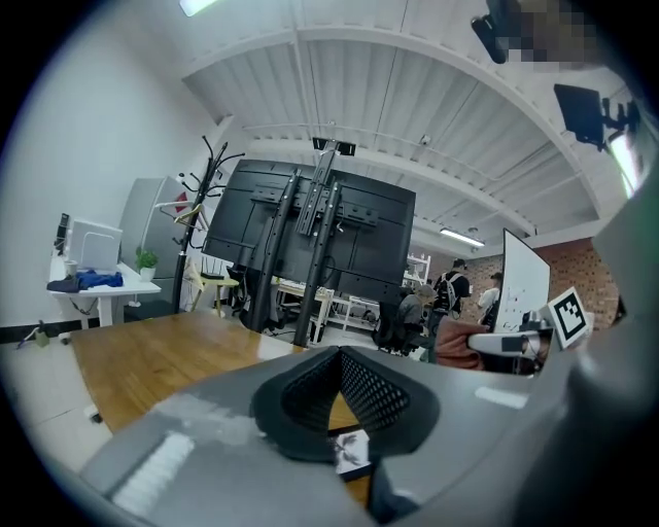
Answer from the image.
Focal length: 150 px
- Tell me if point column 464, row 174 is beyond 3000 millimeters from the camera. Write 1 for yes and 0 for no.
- 0
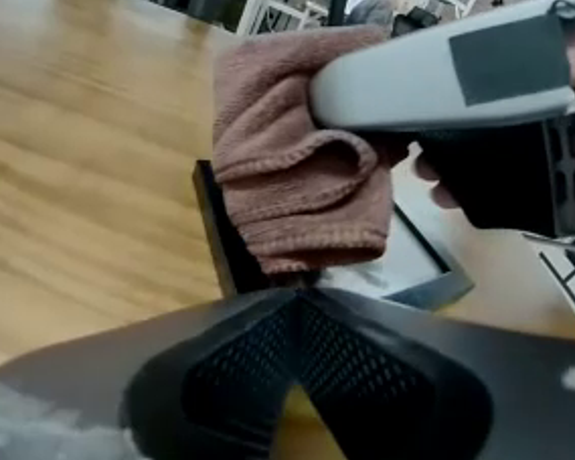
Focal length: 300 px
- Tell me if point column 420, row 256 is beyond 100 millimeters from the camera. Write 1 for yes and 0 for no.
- 1
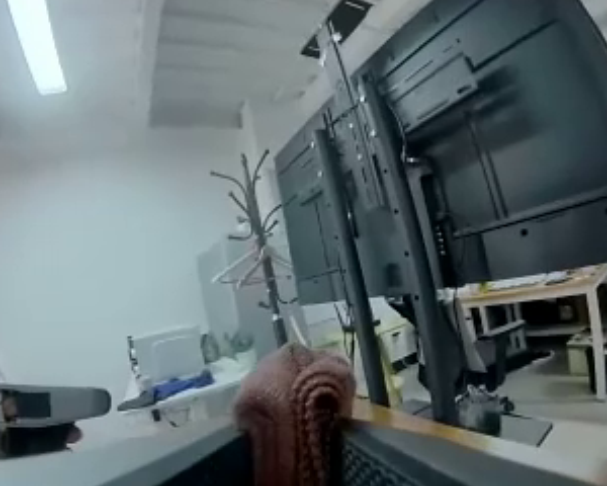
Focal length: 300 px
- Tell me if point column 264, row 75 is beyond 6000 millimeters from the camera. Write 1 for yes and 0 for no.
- 0
